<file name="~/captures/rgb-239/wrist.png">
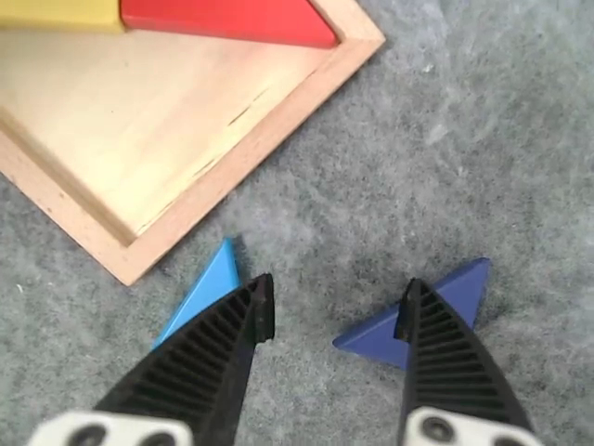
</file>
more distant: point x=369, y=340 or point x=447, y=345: point x=369, y=340
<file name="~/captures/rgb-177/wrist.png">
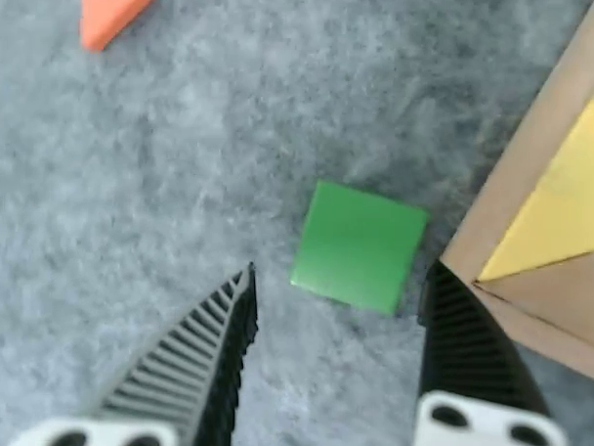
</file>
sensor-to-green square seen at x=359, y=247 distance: 137 mm
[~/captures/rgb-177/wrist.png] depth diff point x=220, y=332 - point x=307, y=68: -41 mm
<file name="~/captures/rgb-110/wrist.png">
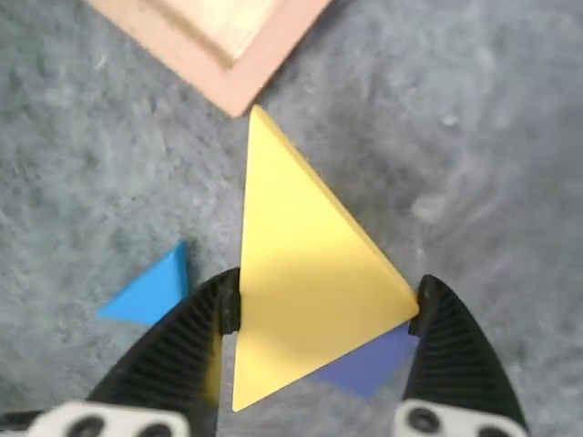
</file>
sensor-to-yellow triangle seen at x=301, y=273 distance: 109 mm
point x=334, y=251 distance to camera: 105 mm
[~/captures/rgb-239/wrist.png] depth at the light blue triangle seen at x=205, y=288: 147 mm
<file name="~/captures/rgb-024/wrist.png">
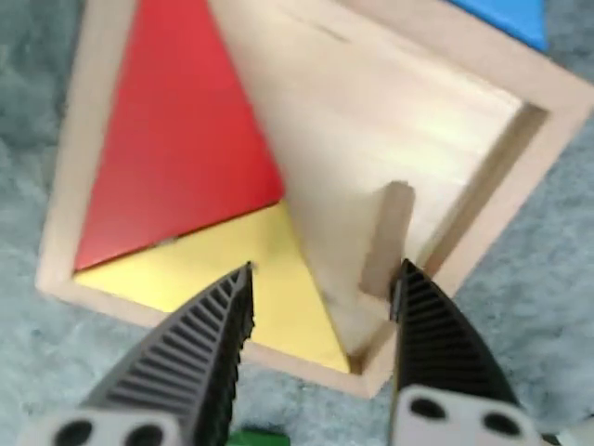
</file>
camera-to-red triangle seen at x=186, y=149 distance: 117 mm
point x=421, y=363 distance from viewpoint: 86 mm
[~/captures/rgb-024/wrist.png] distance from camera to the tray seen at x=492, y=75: 107 mm
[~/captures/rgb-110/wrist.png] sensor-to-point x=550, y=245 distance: 151 mm
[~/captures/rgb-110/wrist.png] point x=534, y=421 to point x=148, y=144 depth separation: 58 mm
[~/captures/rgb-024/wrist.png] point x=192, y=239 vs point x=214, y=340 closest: point x=214, y=340
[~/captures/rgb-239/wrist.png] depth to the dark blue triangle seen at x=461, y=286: 158 mm
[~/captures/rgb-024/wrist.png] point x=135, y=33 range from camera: 103 mm
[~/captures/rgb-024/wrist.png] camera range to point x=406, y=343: 93 mm
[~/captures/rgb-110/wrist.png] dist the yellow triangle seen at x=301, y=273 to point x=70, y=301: 109 mm
